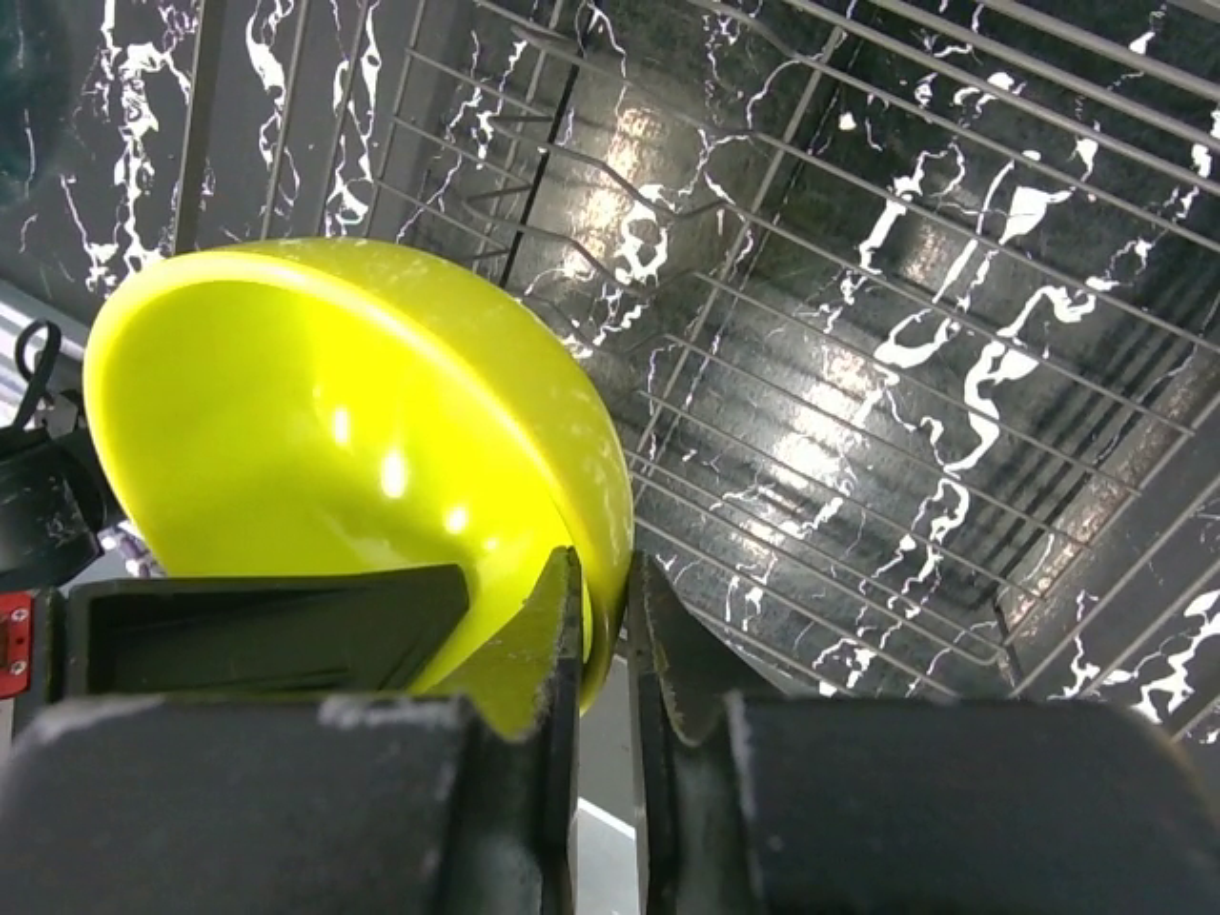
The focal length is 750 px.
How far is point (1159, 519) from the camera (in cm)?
32.1
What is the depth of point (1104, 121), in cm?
27.9
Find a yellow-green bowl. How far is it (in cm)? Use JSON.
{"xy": [315, 405], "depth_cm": 18.2}
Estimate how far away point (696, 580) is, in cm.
40.6
